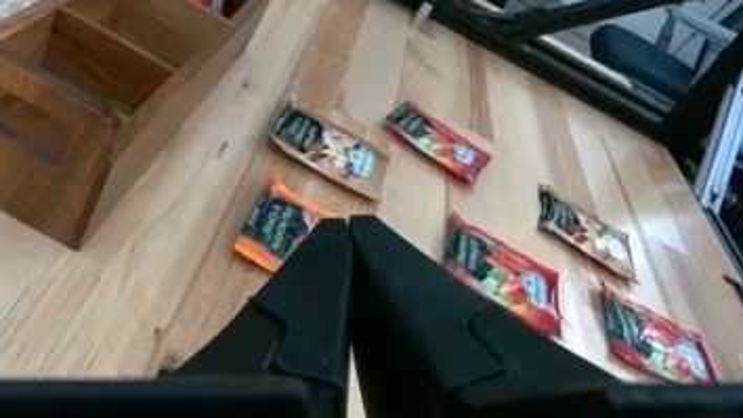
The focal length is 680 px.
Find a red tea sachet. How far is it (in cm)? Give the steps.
Pixel: (487, 265)
Endpoints: (447, 236), (556, 307)
Apparent size = √((556 − 447)² + (307 − 236)²) = 130 px
Real size ≈ 7.3 cm
Depth = focal length × real size ÷ apparent size = 680 × 7.3 ÷ 130 = 38.2 cm
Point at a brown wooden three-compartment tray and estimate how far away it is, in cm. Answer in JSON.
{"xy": [64, 93], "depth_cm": 24.2}
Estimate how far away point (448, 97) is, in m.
0.582
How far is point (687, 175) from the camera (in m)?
0.718
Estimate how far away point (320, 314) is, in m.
0.072
